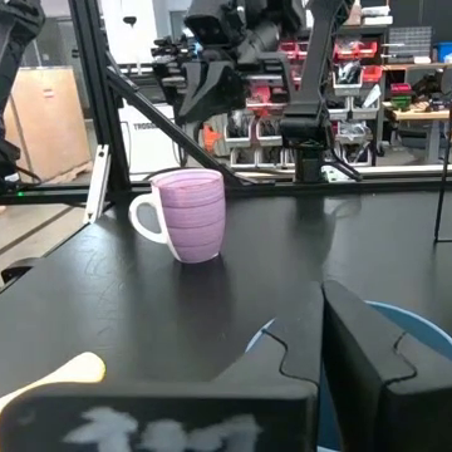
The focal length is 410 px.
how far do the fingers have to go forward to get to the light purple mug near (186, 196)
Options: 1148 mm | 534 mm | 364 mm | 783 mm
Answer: 364 mm
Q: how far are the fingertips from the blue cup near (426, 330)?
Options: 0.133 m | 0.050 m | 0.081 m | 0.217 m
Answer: 0.081 m
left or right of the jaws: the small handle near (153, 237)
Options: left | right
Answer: left
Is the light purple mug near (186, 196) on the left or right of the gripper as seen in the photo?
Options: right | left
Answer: left
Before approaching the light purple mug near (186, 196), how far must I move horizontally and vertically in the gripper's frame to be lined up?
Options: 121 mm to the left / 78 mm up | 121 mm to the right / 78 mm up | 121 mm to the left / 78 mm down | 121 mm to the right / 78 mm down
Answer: 121 mm to the left / 78 mm down
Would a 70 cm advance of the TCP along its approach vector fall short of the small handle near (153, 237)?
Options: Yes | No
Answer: No
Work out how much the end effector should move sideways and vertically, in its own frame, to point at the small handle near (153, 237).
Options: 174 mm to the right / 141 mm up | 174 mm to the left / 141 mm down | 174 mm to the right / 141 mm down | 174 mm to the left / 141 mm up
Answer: 174 mm to the left / 141 mm down
